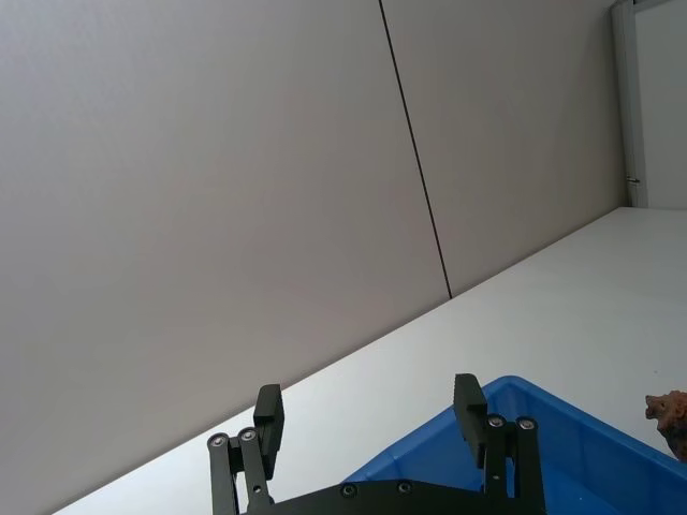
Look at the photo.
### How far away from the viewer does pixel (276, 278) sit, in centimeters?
51.5 centimeters

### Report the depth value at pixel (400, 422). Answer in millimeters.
431 millimeters

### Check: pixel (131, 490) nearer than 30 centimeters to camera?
No

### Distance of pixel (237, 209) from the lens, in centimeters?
48.2 centimeters

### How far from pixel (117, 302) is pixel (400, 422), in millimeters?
317 millimeters

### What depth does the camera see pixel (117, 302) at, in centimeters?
43.4 centimeters

